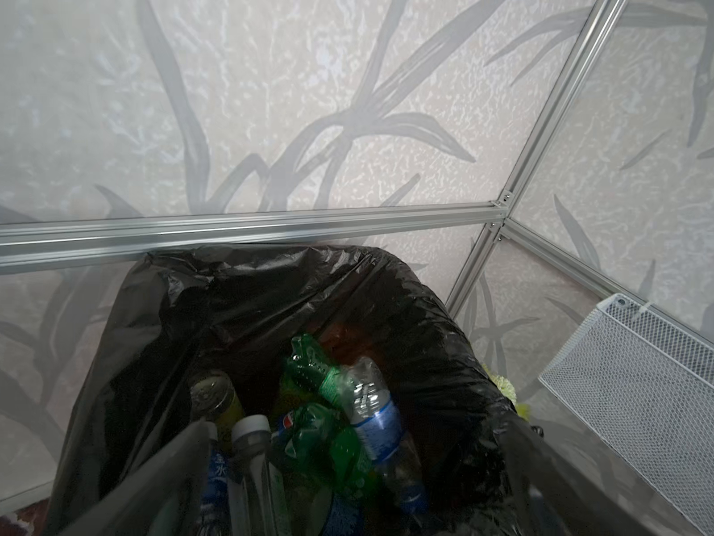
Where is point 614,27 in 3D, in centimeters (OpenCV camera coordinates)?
(42.5, -36.9, 49.4)

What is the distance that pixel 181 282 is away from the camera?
0.280 metres

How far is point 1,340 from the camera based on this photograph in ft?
1.045

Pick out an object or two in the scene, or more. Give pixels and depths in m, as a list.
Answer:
- blue label (374, 418): 0.307 m

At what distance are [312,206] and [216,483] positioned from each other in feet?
1.042

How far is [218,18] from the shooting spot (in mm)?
267

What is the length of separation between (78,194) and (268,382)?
0.298 metres

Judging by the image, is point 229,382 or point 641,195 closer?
point 229,382

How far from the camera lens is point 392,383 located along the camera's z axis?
0.355 meters

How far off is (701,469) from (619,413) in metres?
0.105

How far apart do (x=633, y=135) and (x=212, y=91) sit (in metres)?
0.633

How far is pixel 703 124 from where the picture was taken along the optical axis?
434mm

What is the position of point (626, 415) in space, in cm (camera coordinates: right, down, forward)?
(47.1, 24.1, 52.6)

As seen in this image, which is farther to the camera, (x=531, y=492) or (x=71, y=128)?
(x=71, y=128)

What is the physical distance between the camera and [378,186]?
0.476m

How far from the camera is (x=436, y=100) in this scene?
0.442 metres

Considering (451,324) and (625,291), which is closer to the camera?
(451,324)

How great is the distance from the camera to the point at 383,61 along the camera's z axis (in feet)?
1.207
